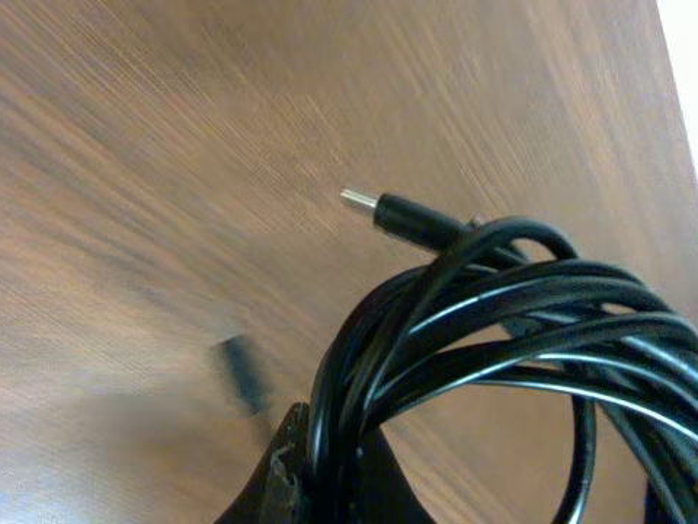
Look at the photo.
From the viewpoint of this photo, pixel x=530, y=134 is 0.290 meters away.
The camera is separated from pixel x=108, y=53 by 0.154 meters.
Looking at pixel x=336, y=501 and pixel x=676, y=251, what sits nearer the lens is pixel x=336, y=501.
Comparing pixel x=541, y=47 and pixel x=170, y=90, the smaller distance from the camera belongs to pixel x=170, y=90.
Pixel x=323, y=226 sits 0.219 meters from the camera.
